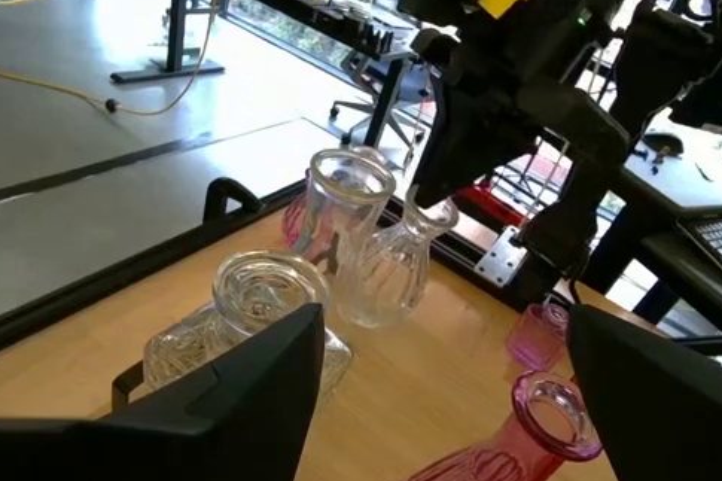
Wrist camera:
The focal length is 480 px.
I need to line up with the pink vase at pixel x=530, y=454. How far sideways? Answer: 3.6cm to the right or so.
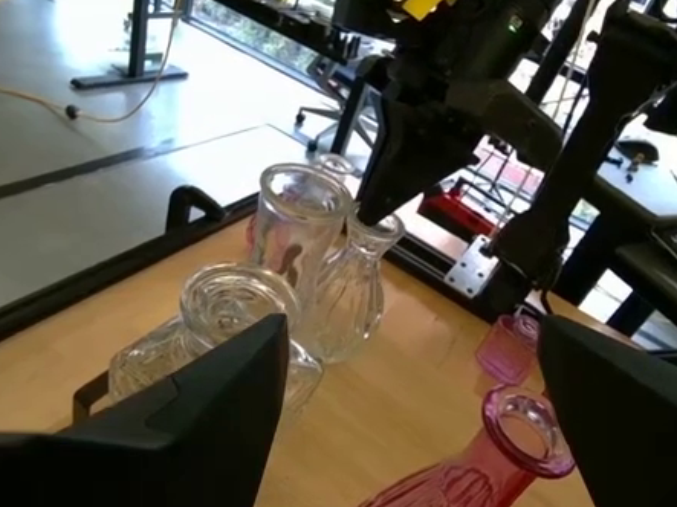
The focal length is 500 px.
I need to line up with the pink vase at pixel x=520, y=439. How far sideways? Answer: 4.2cm to the right or so.
